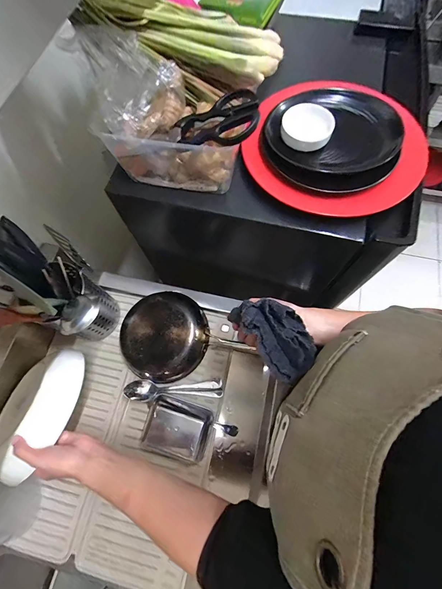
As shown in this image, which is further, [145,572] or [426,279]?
[426,279]

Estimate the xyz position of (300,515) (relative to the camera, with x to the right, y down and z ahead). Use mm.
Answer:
(64, 177, 227)

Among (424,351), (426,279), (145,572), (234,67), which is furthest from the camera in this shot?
(426,279)

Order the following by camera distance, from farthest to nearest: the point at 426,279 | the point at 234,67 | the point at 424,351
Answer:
the point at 426,279, the point at 234,67, the point at 424,351

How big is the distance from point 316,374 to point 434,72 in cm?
142.4

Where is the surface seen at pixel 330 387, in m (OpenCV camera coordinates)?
(0.110, 0.092, 0.280)

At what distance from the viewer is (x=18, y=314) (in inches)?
16.65

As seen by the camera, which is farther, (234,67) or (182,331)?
(182,331)

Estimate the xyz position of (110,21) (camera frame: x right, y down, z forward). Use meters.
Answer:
(-0.140, -0.345, 0.346)

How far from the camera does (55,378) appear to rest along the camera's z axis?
19.32 inches

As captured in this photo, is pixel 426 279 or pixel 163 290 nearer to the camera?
pixel 163 290

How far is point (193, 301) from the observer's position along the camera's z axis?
65.0 centimetres

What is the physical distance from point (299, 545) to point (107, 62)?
0.560 metres

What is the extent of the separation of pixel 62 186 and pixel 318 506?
0.740 meters

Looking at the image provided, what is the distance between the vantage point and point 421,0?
3.928 feet

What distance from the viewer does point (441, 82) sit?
110.3 cm

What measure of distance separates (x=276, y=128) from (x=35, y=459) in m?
0.594

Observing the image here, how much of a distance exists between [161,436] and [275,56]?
0.631 metres

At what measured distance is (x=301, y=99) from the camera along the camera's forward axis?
0.444 m

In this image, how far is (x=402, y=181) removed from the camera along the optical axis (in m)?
0.390

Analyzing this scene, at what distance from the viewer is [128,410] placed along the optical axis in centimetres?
59.7

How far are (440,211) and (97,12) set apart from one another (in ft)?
6.421

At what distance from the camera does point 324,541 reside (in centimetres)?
19.7
